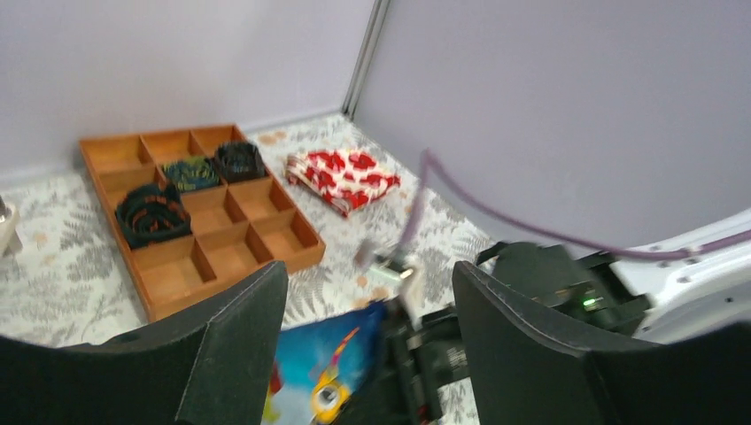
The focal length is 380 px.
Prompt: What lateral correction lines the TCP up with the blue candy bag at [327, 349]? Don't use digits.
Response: Left: forty millimetres

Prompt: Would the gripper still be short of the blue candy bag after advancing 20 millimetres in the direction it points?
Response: Yes

